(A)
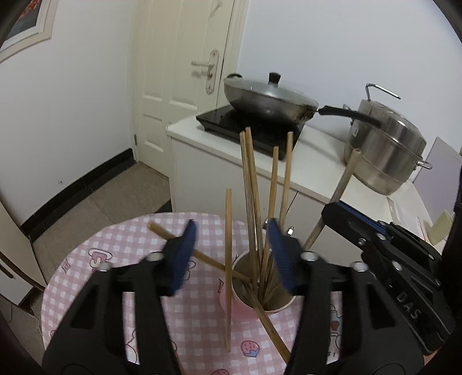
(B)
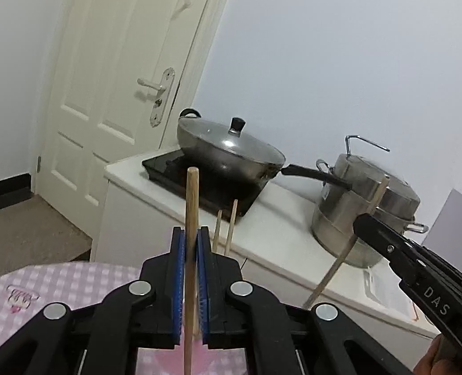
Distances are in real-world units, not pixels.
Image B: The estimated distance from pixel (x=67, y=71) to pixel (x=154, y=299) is 150 centimetres.
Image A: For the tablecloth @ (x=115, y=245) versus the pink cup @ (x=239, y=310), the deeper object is the tablecloth.
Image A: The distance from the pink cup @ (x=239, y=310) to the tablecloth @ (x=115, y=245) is 24 centimetres.
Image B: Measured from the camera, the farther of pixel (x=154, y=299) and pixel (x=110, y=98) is pixel (x=110, y=98).
